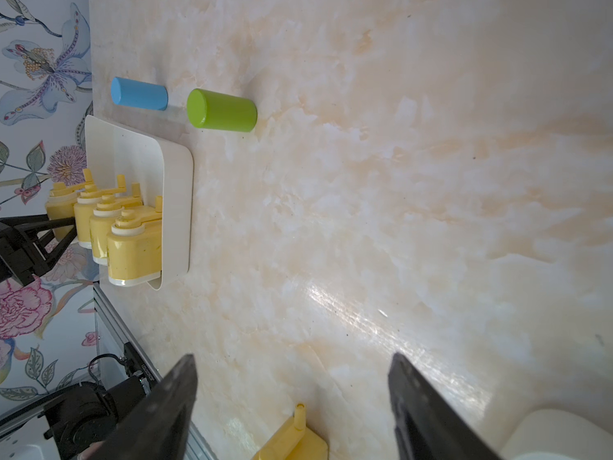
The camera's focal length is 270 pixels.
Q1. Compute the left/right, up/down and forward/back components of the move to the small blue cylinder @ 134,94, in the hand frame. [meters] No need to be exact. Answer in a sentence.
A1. Head 0.19 meters left, 0.07 meters up and 0.29 meters forward.

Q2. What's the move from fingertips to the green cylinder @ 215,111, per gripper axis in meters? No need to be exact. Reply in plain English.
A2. 0.07 meters left, 0.06 meters up and 0.18 meters forward to reach the green cylinder @ 215,111.

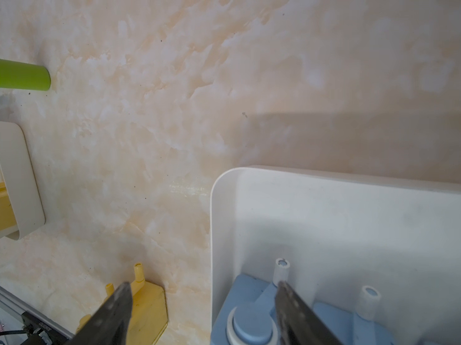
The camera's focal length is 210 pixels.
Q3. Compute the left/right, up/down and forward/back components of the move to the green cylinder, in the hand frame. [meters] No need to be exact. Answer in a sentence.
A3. Head 0.23 meters left, 0.08 meters up and 0.20 meters forward.

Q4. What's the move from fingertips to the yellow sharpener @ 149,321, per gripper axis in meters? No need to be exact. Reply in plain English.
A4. 0.07 meters left, 0.16 meters down and 0.09 meters forward to reach the yellow sharpener @ 149,321.

